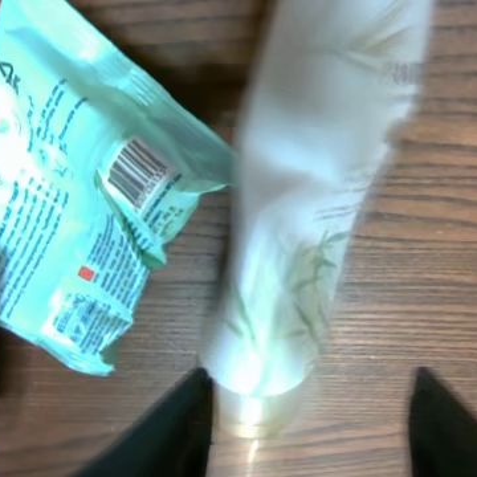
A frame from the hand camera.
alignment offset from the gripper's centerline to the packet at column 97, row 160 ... left by 0.06 meters, then up by 0.04 meters
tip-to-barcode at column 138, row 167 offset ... left by 0.05 meters, then up by 0.04 meters, then forward by 0.05 meters
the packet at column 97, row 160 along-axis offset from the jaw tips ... 0.06 meters
